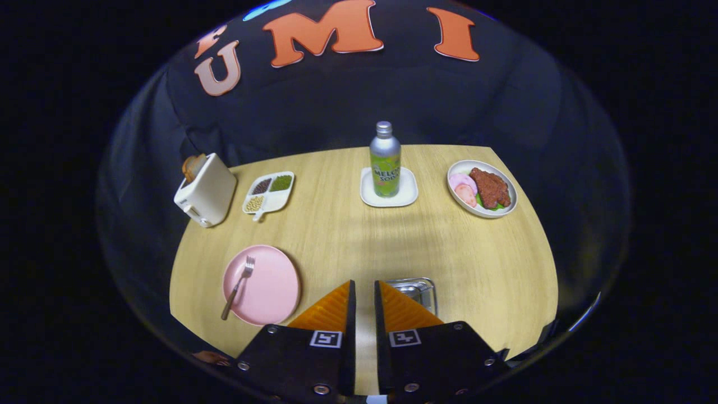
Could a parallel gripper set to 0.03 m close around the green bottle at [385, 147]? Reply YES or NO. NO
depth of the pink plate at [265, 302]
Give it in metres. Maybe 0.288 m.
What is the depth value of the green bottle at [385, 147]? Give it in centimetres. I'd estimate 31.9 cm.
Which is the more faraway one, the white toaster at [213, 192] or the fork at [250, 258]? I think the white toaster.
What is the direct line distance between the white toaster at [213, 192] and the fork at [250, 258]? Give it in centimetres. That's roughly 27.0 cm.
